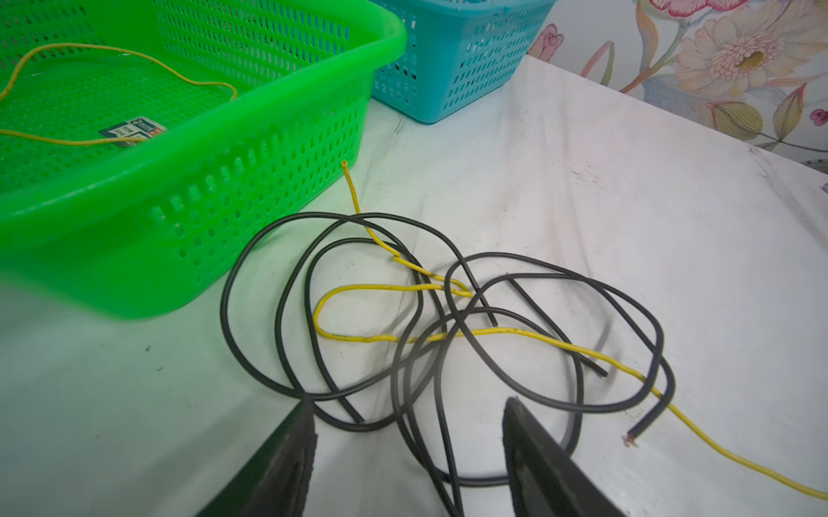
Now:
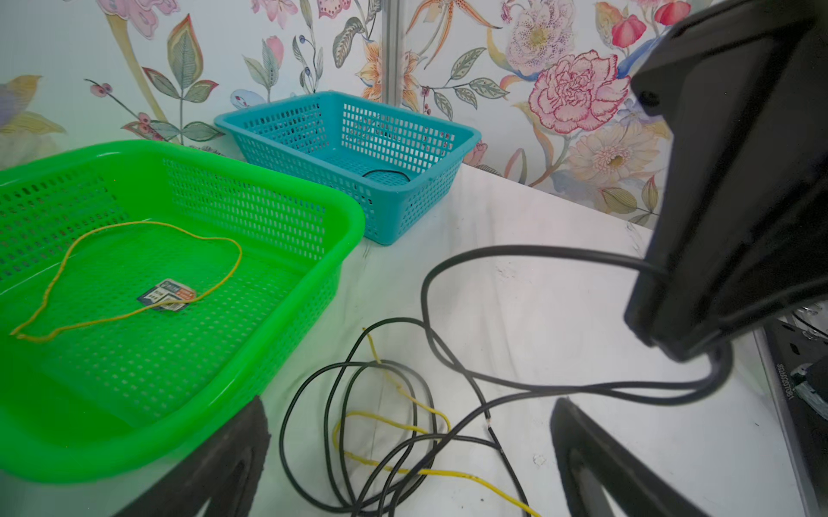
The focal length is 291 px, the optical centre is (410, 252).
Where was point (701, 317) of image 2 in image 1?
moved
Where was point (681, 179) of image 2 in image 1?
moved
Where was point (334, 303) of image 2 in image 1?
[352, 176]
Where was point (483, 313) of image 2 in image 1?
[552, 216]
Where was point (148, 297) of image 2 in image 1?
[113, 132]
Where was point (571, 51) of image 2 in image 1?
out of view
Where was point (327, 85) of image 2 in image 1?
out of view
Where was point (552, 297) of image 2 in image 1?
[648, 213]
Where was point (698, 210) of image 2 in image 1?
moved
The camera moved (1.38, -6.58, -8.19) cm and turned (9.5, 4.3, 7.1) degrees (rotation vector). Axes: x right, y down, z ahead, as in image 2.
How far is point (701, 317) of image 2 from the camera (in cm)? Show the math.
Same point in image 1: it moved, so can't triangulate
Estimated depth ≈ 7.1 cm
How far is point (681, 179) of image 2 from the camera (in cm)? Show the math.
Same point in image 1: it moved, so can't triangulate
Estimated depth ≈ 8.0 cm
